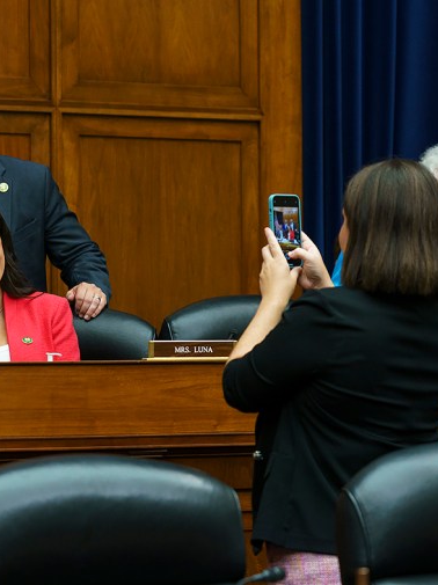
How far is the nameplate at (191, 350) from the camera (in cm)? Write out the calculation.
Opposite edges: (148, 348), (233, 348)
True size ≈ 21.2 cm
Size in pixels = 233 - 148 = 85 px
Focal length ≈ 1340 px
Distance = focal length × true size / size in pixels = 1340 × 21.2 / 85 = 334.2 cm
